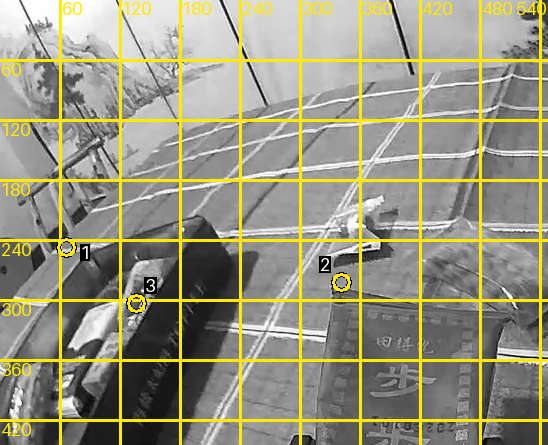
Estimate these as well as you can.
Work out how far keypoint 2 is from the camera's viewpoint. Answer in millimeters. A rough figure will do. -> 306 millimetres.
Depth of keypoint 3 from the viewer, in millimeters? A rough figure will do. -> 362 millimetres.
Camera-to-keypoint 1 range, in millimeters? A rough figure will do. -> 726 millimetres.
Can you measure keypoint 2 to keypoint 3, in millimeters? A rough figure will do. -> 173 millimetres.
